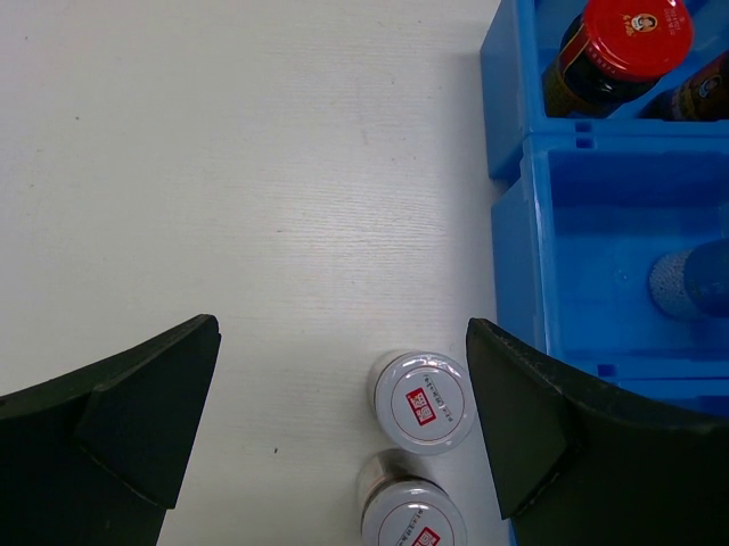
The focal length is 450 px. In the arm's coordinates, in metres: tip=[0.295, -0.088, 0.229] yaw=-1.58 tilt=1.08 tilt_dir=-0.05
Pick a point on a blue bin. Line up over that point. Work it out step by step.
Blue bin: at (527, 29)
Spot straight below the gripper: (330, 348)
Error right in the picture ≈ 0.126 m
Error up in the picture ≈ 0.207 m
Picture right, in the arm's axes = (cos(yaw), sin(yaw)) = (cos(-1.58), sin(-1.58)) = (-0.009, -1.000)
Picture up, in the arm's axes = (-sin(yaw), cos(yaw)) = (1.000, -0.009)
Move = error right × picture right + error up × picture up = 0.126 × (-0.009, -1.000) + 0.207 × (1.000, -0.009) = (0.206, -0.128) m
Target = tip + move = (0.295, -0.088) + (0.206, -0.128) = (0.501, -0.216) m
Length of the move = √(0.206² + (-0.128)²) = 0.243 m
Already lined up (within 0.02 m)? 0.243 ≥ 0.02, so no
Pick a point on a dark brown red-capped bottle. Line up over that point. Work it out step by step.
Dark brown red-capped bottle: at (623, 44)
Spot straight below the gripper: (330, 348)
Error right in the picture ≈ 0.169 m
Error up in the picture ≈ 0.176 m
Picture right, in the arm's axes = (cos(yaw), sin(yaw)) = (cos(-1.58), sin(-1.58)) = (-0.009, -1.000)
Picture up, in the arm's axes = (-sin(yaw), cos(yaw)) = (1.000, -0.009)
Move = error right × picture right + error up × picture up = 0.169 × (-0.009, -1.000) + 0.176 × (1.000, -0.009) = (0.174, -0.171) m
Target = tip + move = (0.295, -0.088) + (0.174, -0.171) = (0.469, -0.259) m
Length of the move = √(0.174² + (-0.171)²) = 0.244 m
Already lined up (within 0.02 m)? 0.244 ≥ 0.02, so no
